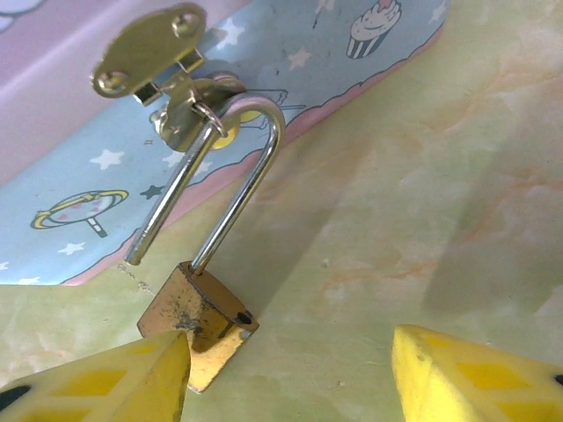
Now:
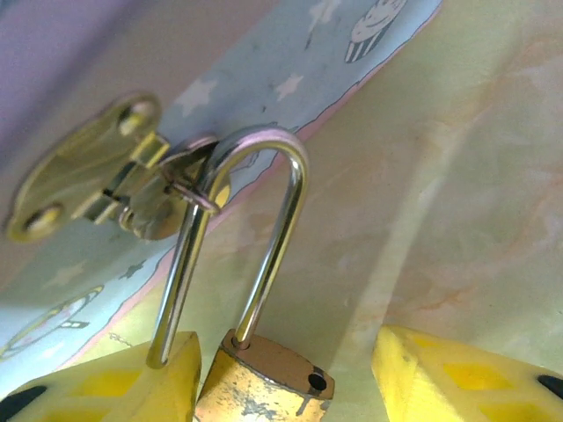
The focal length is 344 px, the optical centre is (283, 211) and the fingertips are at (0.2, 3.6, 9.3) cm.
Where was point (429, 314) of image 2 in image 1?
[395, 282]
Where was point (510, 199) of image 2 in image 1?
[477, 193]
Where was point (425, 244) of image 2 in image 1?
[399, 222]
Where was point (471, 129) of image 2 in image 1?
[450, 134]
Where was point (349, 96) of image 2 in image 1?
[353, 95]
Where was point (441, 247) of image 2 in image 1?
[412, 226]
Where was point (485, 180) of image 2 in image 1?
[456, 176]
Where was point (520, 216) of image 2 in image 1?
[483, 209]
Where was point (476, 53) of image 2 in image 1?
[462, 76]
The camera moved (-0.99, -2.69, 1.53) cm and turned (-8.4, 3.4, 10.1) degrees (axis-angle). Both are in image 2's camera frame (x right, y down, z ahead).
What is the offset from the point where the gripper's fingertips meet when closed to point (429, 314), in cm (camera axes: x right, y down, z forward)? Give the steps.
In image 1: (395, 282)
Lens distortion: small
Without the rotation = (395, 282) rotated by (8.4, -3.4, -10.1) degrees = (377, 212)
Shift in y = 212 − 314 = -102 px
Pixels from centre = 212 − 211 = 1 px
Depth = (focal length × move down − pixels from centre × move ahead) ÷ shift = (344 × (-2.69) − 1 × 1.53) ÷ (-102) = (-925.36 − 1.53) ÷ (-102) = -926.89 ÷ (-102) = 9.1 cm
Right of the camera = (x − centre x) × depth ÷ focal length = (429 − 283) × 9.1 ÷ 344 = 3.9 cm
Down from the camera = (y − centre y) × depth ÷ focal length = (314 − 211) × 9.1 ÷ 344 = 2.7 cm
From the fingertips = (right, down, depth) − fingertips = (3.9, 2.7, 9.1) − (0.2, 3.6, 9.3) = (3.7, -0.9, -0.2) cm
Between the fingers? maybe
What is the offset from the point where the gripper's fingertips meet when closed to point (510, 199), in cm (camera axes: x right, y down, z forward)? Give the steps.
In image 1: (477, 193)
Lens distortion: small
Without the rotation = (477, 193) rotated by (8.4, -3.4, -10.1) degrees = (445, 111)
Shift in y = 111 − 199 = -88 px
Pixels from centre = 111 − 211 = -100 px
Depth = (focal length × move down − pixels from centre × move ahead) ÷ shift = (344 × (-2.69) − (-100) × 1.53) ÷ (-88) = (-925.36 − (-153)) ÷ (-88) = -772.36 ÷ (-88) = 8.8 cm
Right of the camera = (x − centre x) × depth ÷ focal length = (510 − 283) × 8.8 ÷ 344 = 5.8 cm
Down from the camera = (y − centre y) × depth ÷ focal length = (199 − 211) × 8.8 ÷ 344 = -0.3 cm
From the fingertips = (right, down, depth) − fingertips = (5.8, -0.3, 8.8) − (0.2, 3.6, 9.3) = (5.6, -3.9, -0.5) cm
Between the fingers? no
